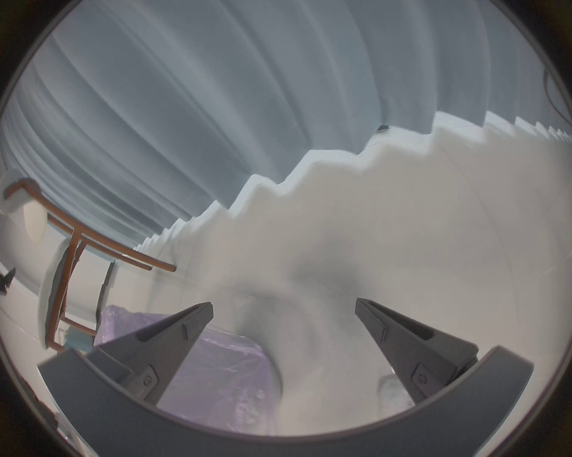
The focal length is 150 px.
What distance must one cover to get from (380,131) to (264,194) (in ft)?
1.191

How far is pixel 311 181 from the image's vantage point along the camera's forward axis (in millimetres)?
364

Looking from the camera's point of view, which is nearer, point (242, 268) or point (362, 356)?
point (362, 356)

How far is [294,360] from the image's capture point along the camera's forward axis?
0.669 ft

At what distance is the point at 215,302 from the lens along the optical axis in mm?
342

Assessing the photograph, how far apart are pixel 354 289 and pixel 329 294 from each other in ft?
0.133

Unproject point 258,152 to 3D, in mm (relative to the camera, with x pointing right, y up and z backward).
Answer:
(-61, 176, -329)

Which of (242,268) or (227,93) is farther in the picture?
(242,268)

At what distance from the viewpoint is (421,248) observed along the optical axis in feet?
0.600

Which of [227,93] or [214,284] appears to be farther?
[214,284]

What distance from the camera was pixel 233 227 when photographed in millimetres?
437

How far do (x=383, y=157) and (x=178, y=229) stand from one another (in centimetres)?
85.5

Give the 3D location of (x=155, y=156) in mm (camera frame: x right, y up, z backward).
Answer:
(-395, 221, -352)

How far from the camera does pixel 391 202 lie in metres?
0.240

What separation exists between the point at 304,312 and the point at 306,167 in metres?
0.343

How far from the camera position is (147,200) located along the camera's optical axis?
0.522 meters

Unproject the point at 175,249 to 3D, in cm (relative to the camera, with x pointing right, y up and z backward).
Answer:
(-49.1, -9.1, -59.4)

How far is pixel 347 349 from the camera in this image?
0.586 ft

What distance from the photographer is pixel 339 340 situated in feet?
0.626

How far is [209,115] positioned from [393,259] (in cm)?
49.4

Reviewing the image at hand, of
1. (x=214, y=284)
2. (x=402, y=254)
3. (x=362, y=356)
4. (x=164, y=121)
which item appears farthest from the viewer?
(x=214, y=284)

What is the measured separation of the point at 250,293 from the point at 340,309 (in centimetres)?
18.3

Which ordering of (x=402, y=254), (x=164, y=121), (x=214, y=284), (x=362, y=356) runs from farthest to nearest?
(x=214, y=284) → (x=164, y=121) → (x=402, y=254) → (x=362, y=356)
